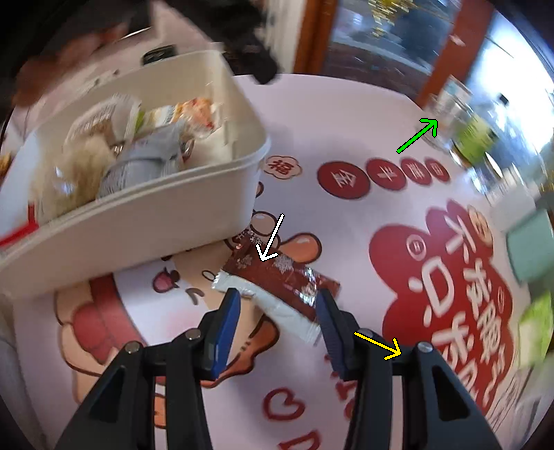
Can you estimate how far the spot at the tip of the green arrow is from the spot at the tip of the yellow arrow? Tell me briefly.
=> About 43.1 centimeters, straight-line.
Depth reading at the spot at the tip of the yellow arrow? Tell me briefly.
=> 6.7 centimeters or so.
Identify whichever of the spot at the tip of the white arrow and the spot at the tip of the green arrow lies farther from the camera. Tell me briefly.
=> The spot at the tip of the green arrow is farther.
